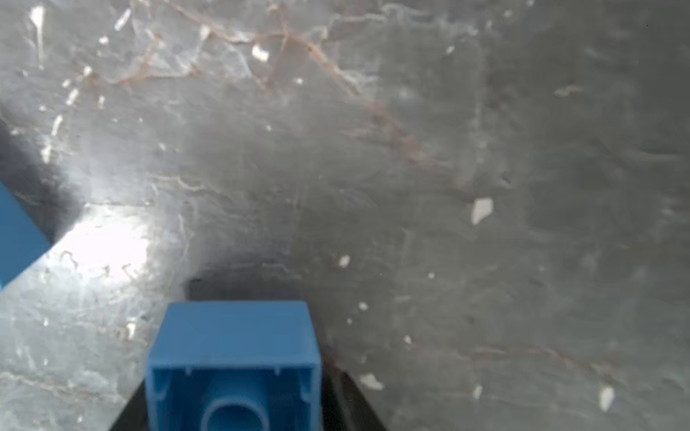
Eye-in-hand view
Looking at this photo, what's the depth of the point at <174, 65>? Close to 0.072 m.
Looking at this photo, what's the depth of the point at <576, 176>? Close to 0.100 m.
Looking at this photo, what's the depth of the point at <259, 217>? Close to 0.087 m.
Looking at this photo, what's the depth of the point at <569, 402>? Close to 0.120 m.
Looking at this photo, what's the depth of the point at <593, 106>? Close to 0.096 m.
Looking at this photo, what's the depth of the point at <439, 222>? Close to 0.097 m.
